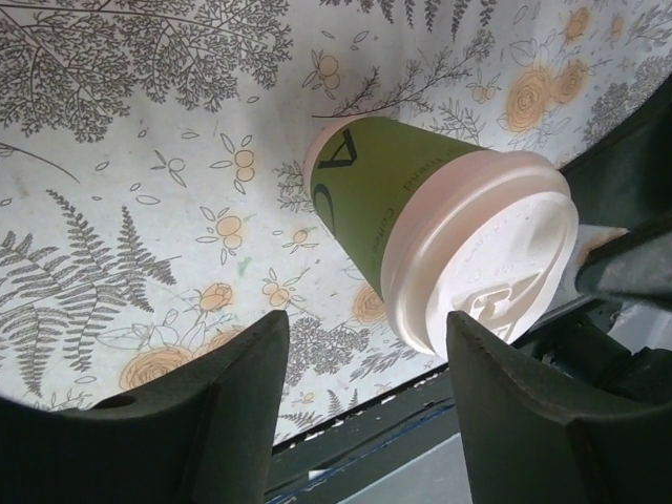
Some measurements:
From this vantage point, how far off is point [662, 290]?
15.0 centimeters.

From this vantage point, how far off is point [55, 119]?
18.4 centimeters.

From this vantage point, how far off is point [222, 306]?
26.4 centimeters.

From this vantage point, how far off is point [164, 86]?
19.5 centimeters.

